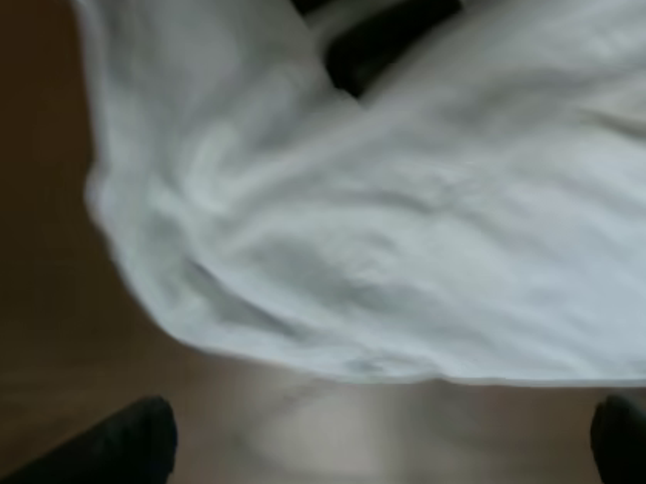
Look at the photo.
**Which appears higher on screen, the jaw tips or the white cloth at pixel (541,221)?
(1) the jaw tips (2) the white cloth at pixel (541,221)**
2

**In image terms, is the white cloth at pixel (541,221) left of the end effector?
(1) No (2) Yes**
1

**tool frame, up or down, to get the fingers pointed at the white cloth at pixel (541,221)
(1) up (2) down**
2

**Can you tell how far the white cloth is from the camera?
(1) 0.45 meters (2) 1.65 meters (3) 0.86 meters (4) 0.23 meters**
4

